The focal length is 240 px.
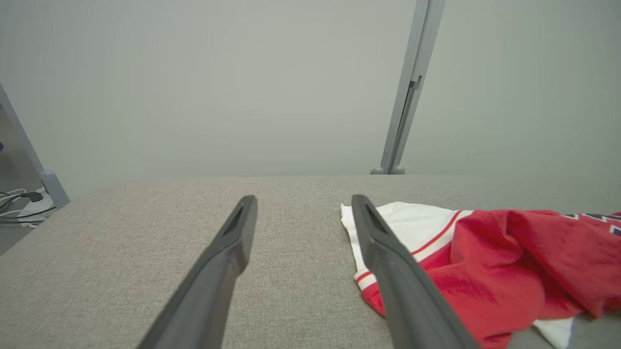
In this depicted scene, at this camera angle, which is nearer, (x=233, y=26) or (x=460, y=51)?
(x=233, y=26)

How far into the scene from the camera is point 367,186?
1.264ft

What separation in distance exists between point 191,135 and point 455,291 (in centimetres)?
65.3

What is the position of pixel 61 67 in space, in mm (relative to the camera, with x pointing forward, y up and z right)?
(501, 274, -565)

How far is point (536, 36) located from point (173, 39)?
894 mm

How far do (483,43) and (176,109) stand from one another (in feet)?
2.606

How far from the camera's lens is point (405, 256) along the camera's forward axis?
0.239 feet

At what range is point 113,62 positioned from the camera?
0.513 m

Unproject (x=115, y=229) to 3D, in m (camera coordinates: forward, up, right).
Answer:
(0.277, -0.050, -0.233)

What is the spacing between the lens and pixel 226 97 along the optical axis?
0.586m

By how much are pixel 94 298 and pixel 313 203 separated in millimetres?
248

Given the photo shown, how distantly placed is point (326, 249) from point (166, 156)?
1.928ft

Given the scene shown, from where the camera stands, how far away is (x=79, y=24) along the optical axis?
0.465 m

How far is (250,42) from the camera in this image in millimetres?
529

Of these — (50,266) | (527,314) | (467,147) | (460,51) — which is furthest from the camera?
(467,147)

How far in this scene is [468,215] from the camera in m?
0.217

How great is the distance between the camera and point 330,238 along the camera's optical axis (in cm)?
27.1

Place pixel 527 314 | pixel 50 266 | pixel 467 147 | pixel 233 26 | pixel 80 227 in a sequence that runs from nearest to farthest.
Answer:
pixel 527 314
pixel 50 266
pixel 80 227
pixel 233 26
pixel 467 147

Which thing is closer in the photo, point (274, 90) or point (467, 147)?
point (274, 90)

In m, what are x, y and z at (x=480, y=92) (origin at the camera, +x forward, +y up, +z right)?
(0.648, 0.268, 0.474)

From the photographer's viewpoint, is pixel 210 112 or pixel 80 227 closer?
pixel 80 227

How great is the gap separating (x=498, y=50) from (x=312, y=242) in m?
0.723

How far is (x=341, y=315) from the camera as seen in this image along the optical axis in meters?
0.196
